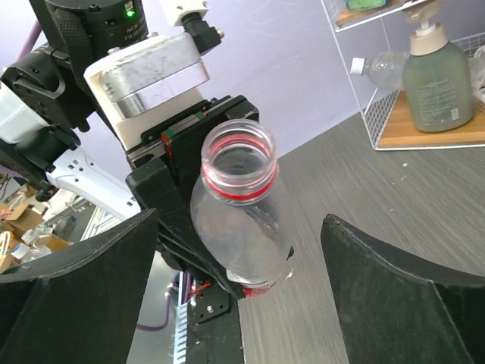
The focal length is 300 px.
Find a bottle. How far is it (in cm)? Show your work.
Pixel: (384, 70)
Opposite edges: (375, 84), (381, 53)
Size in pixels = √((381 - 375)² + (84 - 53)²) = 32 px
Real size ≈ 5.3 cm
Depth = focal length × real size / size in pixels = 300 × 5.3 / 32 = 49.7 cm
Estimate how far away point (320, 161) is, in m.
0.625
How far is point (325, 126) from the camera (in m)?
0.763
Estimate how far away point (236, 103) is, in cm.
18.9
